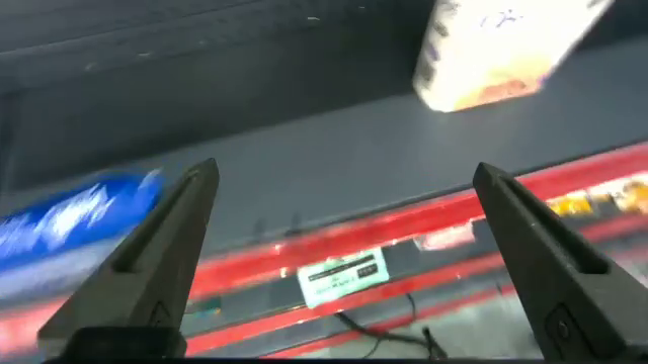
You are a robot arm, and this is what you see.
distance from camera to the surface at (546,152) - 346 millimeters.
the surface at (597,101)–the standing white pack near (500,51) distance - 168 millimeters.
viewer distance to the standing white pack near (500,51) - 304 millimeters.
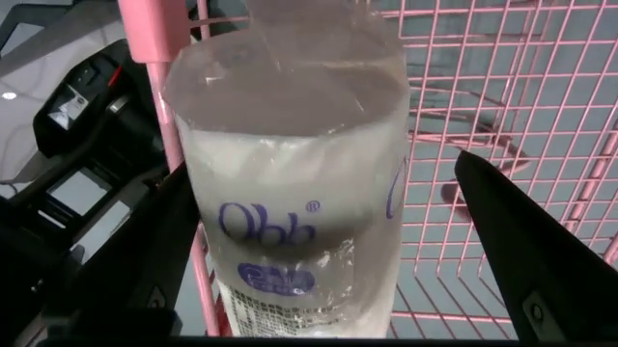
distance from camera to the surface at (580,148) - 317 millimeters.
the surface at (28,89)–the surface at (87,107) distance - 92 millimeters.
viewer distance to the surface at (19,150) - 650 millimeters.
